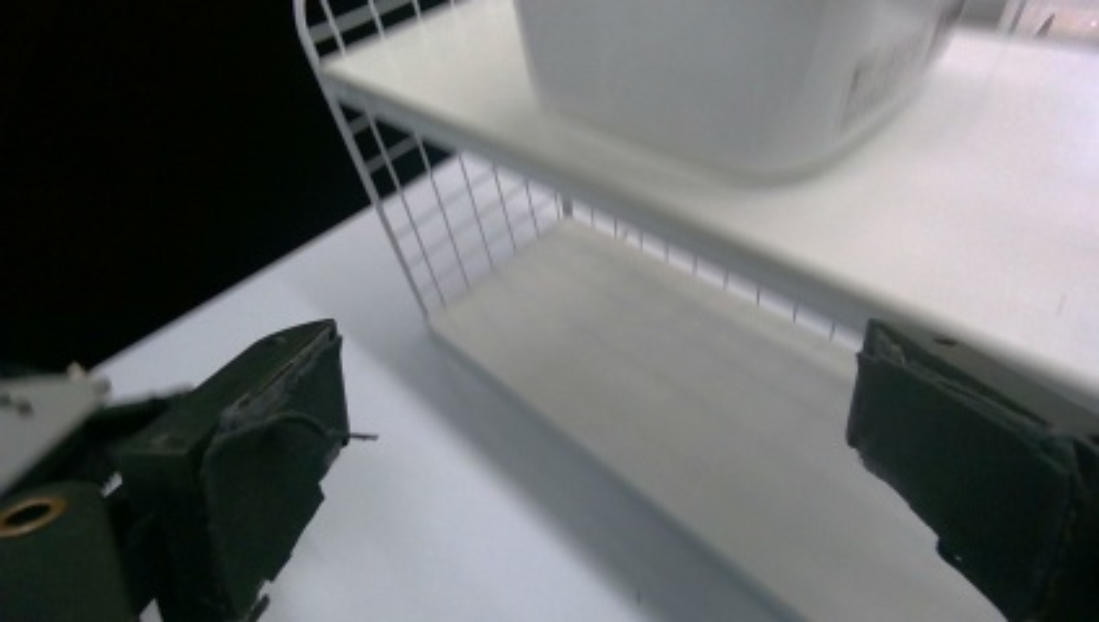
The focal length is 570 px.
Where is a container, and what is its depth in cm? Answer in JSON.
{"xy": [750, 84], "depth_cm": 13.5}
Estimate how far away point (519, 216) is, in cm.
50.6
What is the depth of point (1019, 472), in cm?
6.2
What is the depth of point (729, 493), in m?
0.289
